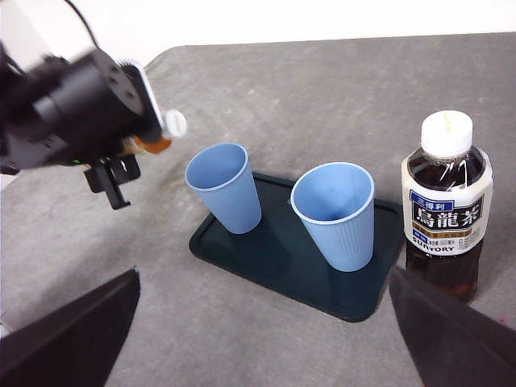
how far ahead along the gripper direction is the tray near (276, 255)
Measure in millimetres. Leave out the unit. 294
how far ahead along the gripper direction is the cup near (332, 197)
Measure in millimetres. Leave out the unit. 279
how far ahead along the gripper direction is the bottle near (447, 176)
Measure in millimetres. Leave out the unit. 129
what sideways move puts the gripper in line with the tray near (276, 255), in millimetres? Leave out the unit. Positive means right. 15
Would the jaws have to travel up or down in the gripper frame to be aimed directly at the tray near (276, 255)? down
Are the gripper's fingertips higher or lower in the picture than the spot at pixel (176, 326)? higher
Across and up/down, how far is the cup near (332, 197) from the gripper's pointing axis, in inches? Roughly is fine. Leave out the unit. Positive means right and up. [3, -3]
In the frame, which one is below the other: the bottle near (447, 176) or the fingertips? the fingertips
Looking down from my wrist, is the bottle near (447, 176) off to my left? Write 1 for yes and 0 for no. 0
